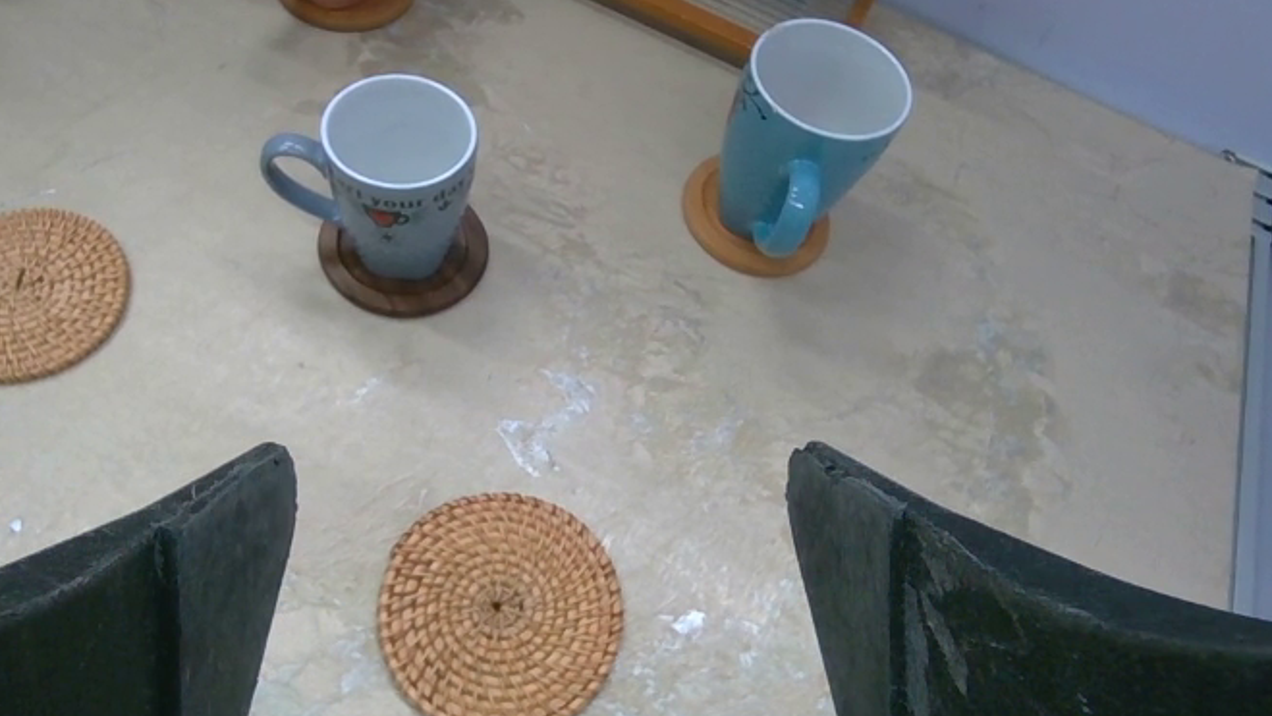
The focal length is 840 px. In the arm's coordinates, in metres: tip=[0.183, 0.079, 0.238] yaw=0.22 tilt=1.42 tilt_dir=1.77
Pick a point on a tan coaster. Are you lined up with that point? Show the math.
Tan coaster: at (502, 608)
Where the gripper would land, going straight down: (481, 686)
Gap right in the image ~ 0.008 m
Gap up in the image ~ 0.032 m
Image right, in the arm's axes = (cos(yaw), sin(yaw)) = (cos(0.22), sin(0.22)) = (0.976, 0.218)
Image up, in the arm's axes = (-sin(yaw), cos(yaw)) = (-0.218, 0.976)
Move = gap right * image right + gap up * image up = 0.008 * (0.976, 0.218) + 0.032 * (-0.218, 0.976) = (0.001, 0.033) m
Target = tip + move = (0.183, 0.079) + (0.001, 0.033) = (0.184, 0.112) m
Length of the move = sqrt(0.001**2 + 0.033**2) = 0.033 m
Lined up (within 0.02 m)? 0.033 >= 0.02, so no
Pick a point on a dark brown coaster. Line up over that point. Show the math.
Dark brown coaster: at (388, 296)
Where the gripper would land, going straight down: (481, 686)
Gap right in the image ~ -0.054 m
Gap up in the image ~ 0.187 m
Image right, in the arm's axes = (cos(yaw), sin(yaw)) = (cos(0.22), sin(0.22)) = (0.976, 0.218)
Image up, in the arm's axes = (-sin(yaw), cos(yaw)) = (-0.218, 0.976)
Move = gap right * image right + gap up * image up = -0.054 * (0.976, 0.218) + 0.187 * (-0.218, 0.976) = (-0.093, 0.171) m
Target = tip + move = (0.183, 0.079) + (-0.093, 0.171) = (0.090, 0.250) m
Length of the move = sqrt((-0.093)**2 + 0.171**2) = 0.195 m
Lined up already (within 0.02 m)? 0.195 >= 0.02, so no
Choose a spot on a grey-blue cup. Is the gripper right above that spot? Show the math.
Grey-blue cup: at (394, 147)
Where the gripper would land, going straight down: (481, 686)
Gap right in the image ~ -0.053 m
Gap up in the image ~ 0.230 m
Image right, in the arm's axes = (cos(yaw), sin(yaw)) = (cos(0.22), sin(0.22)) = (0.976, 0.218)
Image up, in the arm's axes = (-sin(yaw), cos(yaw)) = (-0.218, 0.976)
Move = gap right * image right + gap up * image up = -0.053 * (0.976, 0.218) + 0.230 * (-0.218, 0.976) = (-0.102, 0.213) m
Target = tip + move = (0.183, 0.079) + (-0.102, 0.213) = (0.081, 0.292) m
Length of the move = sqrt((-0.102)**2 + 0.213**2) = 0.236 m
Lined up (within 0.02 m)? 0.236 >= 0.02, so no
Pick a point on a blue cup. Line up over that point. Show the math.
Blue cup: at (821, 99)
Where the gripper would land, going straight down: (481, 686)
Gap right in the image ~ 0.165 m
Gap up in the image ~ 0.284 m
Image right, in the arm's axes = (cos(yaw), sin(yaw)) = (cos(0.22), sin(0.22)) = (0.976, 0.218)
Image up, in the arm's axes = (-sin(yaw), cos(yaw)) = (-0.218, 0.976)
Move = gap right * image right + gap up * image up = 0.165 * (0.976, 0.218) + 0.284 * (-0.218, 0.976) = (0.099, 0.313) m
Target = tip + move = (0.183, 0.079) + (0.099, 0.313) = (0.282, 0.392) m
Length of the move = sqrt(0.099**2 + 0.313**2) = 0.328 m
Lined up already (within 0.02 m)? 0.328 >= 0.02, so no
